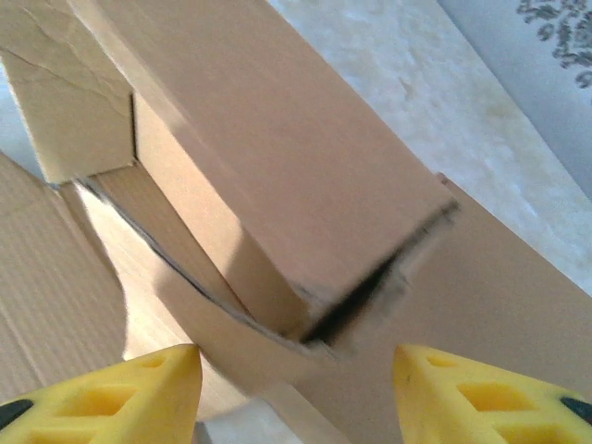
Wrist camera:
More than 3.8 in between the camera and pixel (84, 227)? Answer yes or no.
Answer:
Yes.
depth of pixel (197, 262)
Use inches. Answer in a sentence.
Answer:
The distance between the lens and pixel (197, 262) is 8.4 in.
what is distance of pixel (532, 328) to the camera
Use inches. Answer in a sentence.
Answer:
Pixel (532, 328) lies at roughly 7.5 in from the camera.
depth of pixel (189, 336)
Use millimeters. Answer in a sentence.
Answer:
The estimated depth of pixel (189, 336) from the camera is 89 mm.
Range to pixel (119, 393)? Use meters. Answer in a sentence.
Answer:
Pixel (119, 393) lies at roughly 0.070 m from the camera.
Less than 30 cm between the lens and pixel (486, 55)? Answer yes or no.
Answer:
No.
